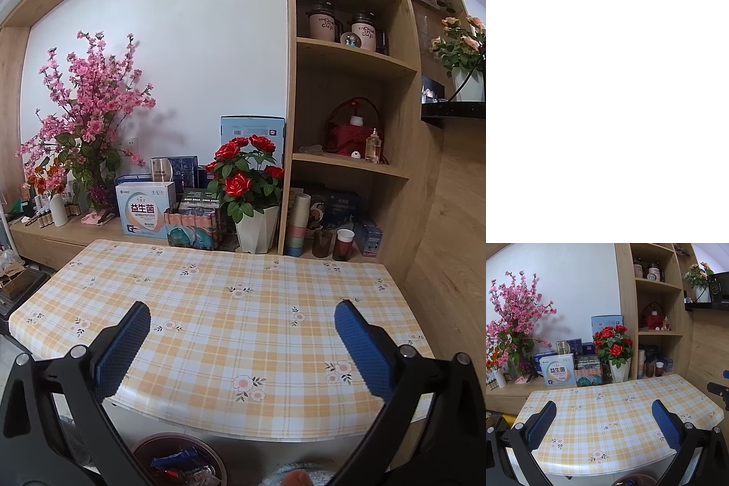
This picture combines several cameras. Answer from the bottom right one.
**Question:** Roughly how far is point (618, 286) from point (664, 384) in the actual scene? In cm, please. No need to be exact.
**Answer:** 95 centimeters

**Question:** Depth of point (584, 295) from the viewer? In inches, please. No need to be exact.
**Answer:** 37 inches

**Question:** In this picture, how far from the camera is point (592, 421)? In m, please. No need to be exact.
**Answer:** 0.52 meters

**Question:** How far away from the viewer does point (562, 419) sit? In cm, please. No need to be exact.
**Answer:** 52 centimeters

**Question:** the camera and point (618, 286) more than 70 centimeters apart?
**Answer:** Yes

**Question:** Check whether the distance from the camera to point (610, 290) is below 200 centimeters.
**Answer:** Yes

